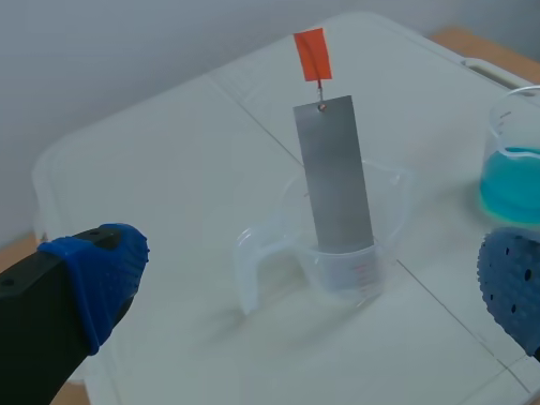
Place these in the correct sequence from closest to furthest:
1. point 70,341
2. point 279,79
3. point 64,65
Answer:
point 70,341 < point 279,79 < point 64,65

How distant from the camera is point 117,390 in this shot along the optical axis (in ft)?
1.050

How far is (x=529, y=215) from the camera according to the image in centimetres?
35.2

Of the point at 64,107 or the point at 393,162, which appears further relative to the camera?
the point at 64,107

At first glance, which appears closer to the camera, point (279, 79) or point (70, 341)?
point (70, 341)

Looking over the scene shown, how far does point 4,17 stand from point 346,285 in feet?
1.916

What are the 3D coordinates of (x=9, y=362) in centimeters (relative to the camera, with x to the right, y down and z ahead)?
(-4.5, 2.7, 7.0)

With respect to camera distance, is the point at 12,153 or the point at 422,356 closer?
the point at 422,356

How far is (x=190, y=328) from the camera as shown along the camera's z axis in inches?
13.77

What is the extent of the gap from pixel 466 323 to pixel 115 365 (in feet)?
0.918

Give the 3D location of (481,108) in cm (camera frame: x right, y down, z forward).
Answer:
(24.0, -10.6, 48.0)

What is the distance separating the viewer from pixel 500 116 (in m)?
0.366

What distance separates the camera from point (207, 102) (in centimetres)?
58.0

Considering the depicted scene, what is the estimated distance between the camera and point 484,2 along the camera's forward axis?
3.364 feet

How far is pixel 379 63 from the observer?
0.576 metres

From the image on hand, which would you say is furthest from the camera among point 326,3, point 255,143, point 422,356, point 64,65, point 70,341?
point 326,3

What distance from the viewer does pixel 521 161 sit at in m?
0.318

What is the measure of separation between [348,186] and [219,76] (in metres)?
0.366

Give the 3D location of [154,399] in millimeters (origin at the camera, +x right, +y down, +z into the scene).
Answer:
(-88, 150, 312)

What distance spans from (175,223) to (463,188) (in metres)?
0.289

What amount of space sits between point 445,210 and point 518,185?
69mm

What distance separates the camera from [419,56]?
1.880ft

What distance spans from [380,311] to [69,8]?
0.593m
